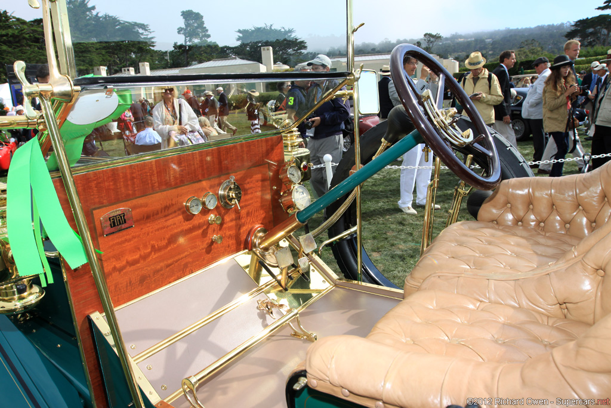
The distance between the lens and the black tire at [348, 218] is 2252 mm.
